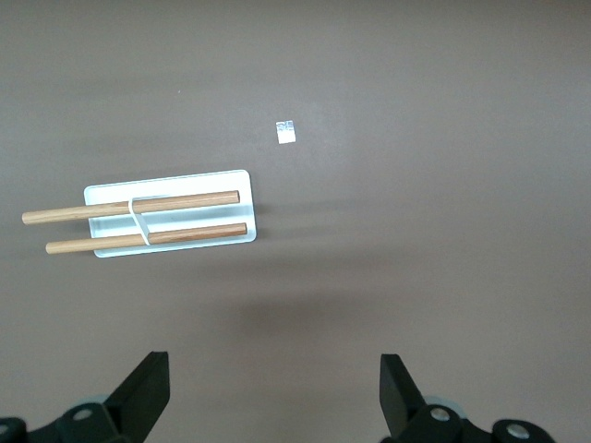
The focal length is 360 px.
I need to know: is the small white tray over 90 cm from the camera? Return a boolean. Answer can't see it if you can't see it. false
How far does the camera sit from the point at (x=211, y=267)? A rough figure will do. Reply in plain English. Roughly 54 cm from the viewpoint.
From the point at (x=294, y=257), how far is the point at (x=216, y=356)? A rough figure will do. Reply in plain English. Roughly 20 cm.
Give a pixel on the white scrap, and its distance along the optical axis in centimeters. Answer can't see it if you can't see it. (x=284, y=134), 52 cm
